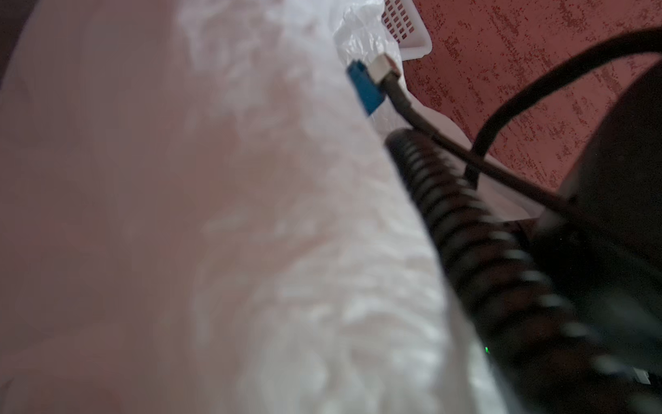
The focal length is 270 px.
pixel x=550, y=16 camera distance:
0.49 m
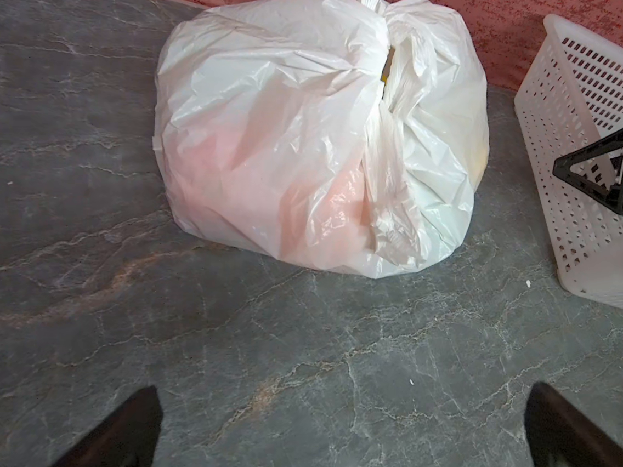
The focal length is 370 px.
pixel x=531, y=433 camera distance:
0.09 m
